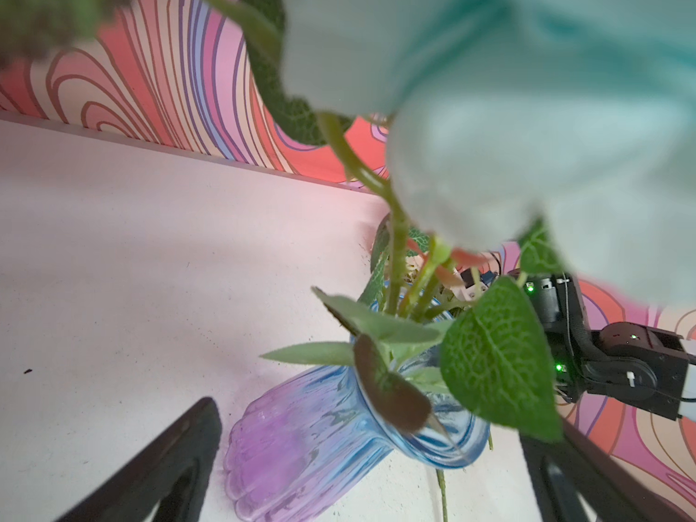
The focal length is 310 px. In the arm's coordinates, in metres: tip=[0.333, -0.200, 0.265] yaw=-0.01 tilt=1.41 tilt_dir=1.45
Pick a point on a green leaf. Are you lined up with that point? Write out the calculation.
Green leaf: pixel (497, 365)
Spot straight below the gripper: (366, 419)
Offset right in the picture ≈ 0.005 m
Offset up in the picture ≈ -0.004 m
Picture right, in the arm's axes = (cos(yaw), sin(yaw)) = (cos(-0.01), sin(-0.01)) = (1.000, -0.010)
Picture up, in the arm's axes = (-sin(yaw), cos(yaw)) = (0.010, 1.000)
Move = offset right * picture right + offset up * picture up = 0.005 * (1.000, -0.010) + (-0.004) * (0.010, 1.000) = (0.005, -0.004) m
New position = tip + move = (0.333, -0.200) + (0.005, -0.004) = (0.338, -0.204) m
Distance to move = sqrt(0.005^2 + (-0.004)^2) = 0.006 m
Lined up (within 0.02 m)? 0.006 < 0.02, so yes
